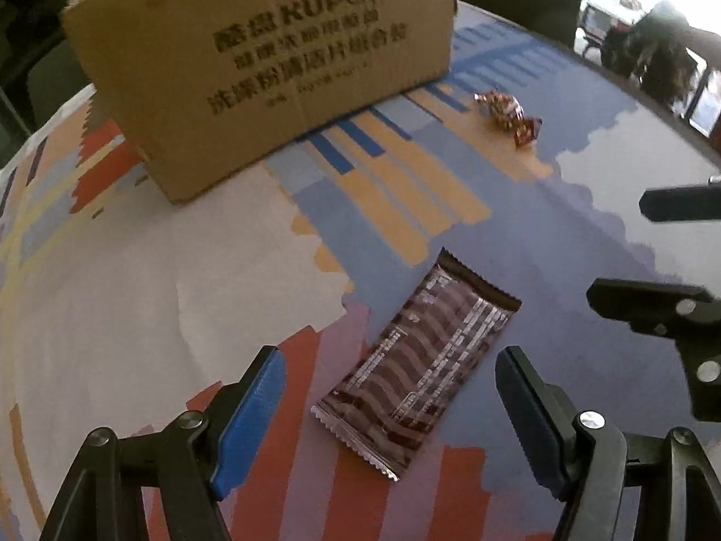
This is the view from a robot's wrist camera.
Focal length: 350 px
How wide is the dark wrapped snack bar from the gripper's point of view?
Around 1.6in
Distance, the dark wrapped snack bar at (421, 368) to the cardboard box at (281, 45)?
Around 7.0in
